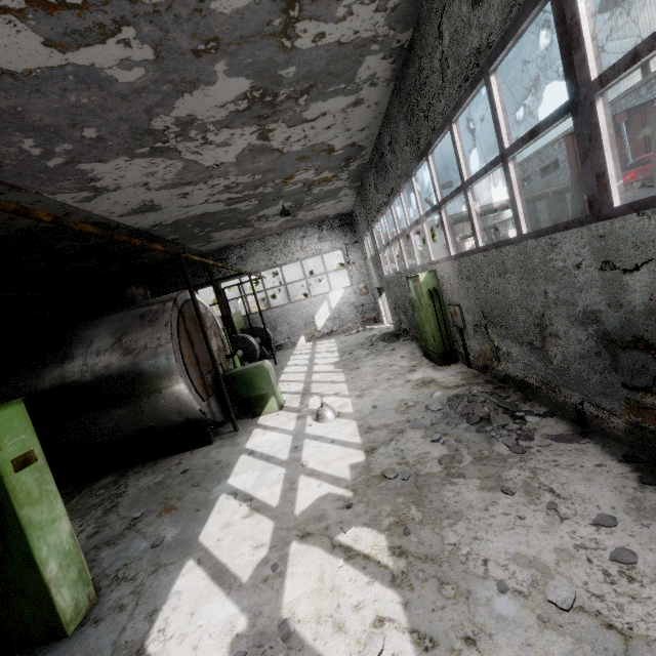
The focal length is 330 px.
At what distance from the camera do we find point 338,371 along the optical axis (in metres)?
11.1

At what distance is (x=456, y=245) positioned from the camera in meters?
19.6

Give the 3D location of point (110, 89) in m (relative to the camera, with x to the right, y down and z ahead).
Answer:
(-3.66, -4.00, 5.51)

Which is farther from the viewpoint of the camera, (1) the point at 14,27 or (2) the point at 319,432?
(2) the point at 319,432

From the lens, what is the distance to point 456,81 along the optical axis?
17.0 feet

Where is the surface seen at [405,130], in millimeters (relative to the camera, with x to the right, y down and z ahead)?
(1845, -4704, 7820)

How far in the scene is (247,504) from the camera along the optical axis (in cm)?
481

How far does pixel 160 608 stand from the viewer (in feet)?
11.2

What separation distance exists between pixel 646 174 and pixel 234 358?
42.3 feet

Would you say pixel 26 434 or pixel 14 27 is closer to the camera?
pixel 26 434

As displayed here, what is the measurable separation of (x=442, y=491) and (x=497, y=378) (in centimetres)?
351

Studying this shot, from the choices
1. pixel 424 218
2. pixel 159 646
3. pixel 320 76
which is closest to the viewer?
pixel 159 646

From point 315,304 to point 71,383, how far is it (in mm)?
14338

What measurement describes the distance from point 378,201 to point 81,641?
12.7 meters

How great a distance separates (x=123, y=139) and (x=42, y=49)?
8.08 feet

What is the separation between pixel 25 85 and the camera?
4977 millimetres

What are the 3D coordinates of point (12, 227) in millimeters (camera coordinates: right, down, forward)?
(-9069, -2905, 9438)

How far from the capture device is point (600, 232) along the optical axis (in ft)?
11.1

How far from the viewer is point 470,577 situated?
2.81 m

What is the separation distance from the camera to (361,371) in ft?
33.8

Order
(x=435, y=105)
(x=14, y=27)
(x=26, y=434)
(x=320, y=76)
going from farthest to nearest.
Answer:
(x=320, y=76) > (x=435, y=105) > (x=14, y=27) > (x=26, y=434)

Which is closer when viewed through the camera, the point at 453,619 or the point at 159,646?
the point at 453,619

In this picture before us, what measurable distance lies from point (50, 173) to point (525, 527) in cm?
1065
